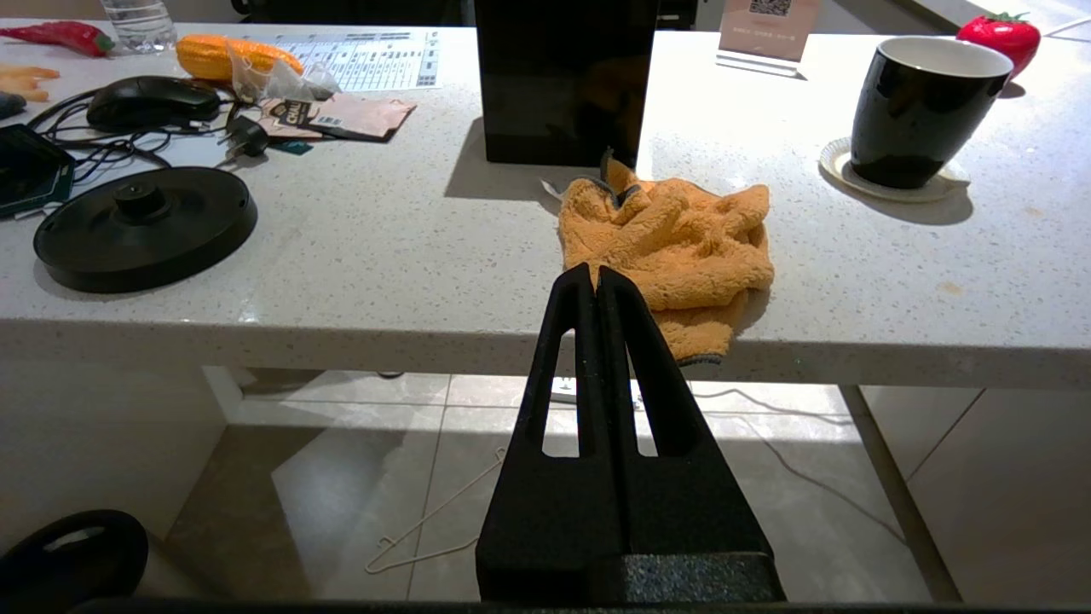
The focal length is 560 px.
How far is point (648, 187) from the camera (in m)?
0.436
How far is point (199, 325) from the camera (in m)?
0.297
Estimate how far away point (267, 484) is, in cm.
115.2
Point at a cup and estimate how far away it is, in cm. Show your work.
Position in the image: (938, 78)
Edges: (895, 187), (951, 39)
Apparent span = √((951 - 895)² + (187 - 39)²) = 158 px
True span ≈ 11.8 cm
Distance = focal length · true span / apparent span = 560 · 11.8 / 158 = 41.8 cm
